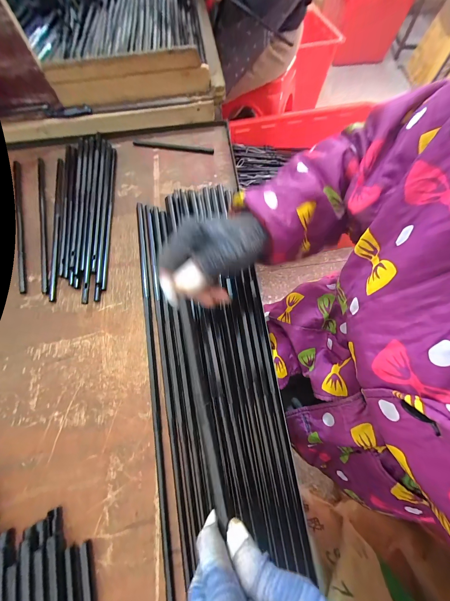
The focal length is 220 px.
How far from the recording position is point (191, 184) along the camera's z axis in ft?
1.449

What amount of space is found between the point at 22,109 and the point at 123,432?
2.297 feet

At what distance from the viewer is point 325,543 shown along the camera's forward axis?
0.448 metres

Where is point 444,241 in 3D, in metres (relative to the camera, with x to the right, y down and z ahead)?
(0.144, -0.039, 0.145)

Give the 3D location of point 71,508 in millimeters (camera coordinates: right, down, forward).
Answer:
(-172, 232, 248)

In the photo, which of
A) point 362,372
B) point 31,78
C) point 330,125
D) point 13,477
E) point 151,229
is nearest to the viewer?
point 362,372

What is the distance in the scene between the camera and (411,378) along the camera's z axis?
16.0cm

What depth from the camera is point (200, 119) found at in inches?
19.72

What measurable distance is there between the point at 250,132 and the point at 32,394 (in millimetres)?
1129

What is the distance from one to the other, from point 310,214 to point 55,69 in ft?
1.935

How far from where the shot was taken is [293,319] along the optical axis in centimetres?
33.9

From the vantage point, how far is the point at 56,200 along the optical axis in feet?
1.467

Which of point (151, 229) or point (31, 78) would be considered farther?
point (31, 78)

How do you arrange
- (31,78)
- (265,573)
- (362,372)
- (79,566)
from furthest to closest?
(31,78), (79,566), (362,372), (265,573)

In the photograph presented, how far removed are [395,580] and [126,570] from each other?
0.481 metres

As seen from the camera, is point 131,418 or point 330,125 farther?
point 330,125

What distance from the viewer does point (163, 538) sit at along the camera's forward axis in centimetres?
23.2

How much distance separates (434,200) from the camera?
0.512 feet

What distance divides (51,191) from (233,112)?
94.5 centimetres

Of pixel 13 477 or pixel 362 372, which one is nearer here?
pixel 362 372

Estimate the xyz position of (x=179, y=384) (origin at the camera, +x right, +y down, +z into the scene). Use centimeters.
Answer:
(-6.0, 11.1, 29.4)

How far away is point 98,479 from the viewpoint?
25.6 centimetres

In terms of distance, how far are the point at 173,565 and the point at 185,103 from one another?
2.412 ft
